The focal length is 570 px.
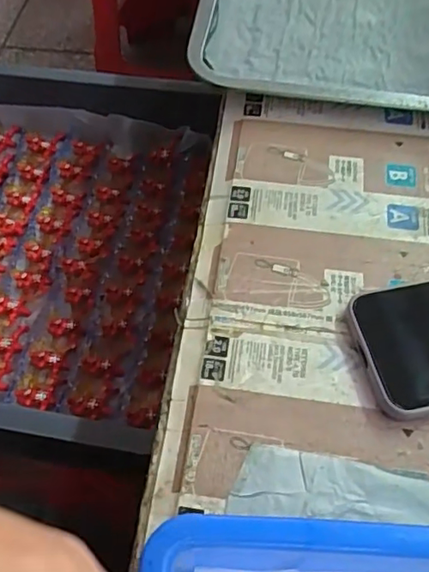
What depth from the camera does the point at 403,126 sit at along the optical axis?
41.8 cm

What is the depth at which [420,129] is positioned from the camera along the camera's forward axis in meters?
0.416

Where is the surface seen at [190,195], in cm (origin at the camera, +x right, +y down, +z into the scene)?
(-2.7, -10.3, 65.1)

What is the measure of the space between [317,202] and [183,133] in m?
0.342

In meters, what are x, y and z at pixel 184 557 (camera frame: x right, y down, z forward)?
(-0.012, 0.104, 0.213)

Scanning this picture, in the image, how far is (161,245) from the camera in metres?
0.625

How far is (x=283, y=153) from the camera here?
0.404 metres

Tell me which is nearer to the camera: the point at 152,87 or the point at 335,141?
the point at 335,141

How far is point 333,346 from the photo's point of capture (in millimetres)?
324

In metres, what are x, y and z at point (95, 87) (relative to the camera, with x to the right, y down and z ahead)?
(-0.138, -0.229, 0.665)

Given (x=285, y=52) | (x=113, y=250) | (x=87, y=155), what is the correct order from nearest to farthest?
(x=285, y=52) → (x=113, y=250) → (x=87, y=155)

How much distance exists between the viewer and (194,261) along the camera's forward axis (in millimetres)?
366

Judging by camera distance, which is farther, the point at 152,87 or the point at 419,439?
the point at 152,87

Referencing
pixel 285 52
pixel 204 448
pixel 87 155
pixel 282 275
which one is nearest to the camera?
pixel 204 448

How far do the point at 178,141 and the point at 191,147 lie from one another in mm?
19

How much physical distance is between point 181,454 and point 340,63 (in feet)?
1.070

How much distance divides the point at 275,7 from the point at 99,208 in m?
0.305

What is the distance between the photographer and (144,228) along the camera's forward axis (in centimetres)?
63.6

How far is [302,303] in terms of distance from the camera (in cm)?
33.8

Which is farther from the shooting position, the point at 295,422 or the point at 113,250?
the point at 113,250

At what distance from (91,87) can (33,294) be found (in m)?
0.254

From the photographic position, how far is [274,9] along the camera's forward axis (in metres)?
0.482

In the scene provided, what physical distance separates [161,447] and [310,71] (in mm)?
304
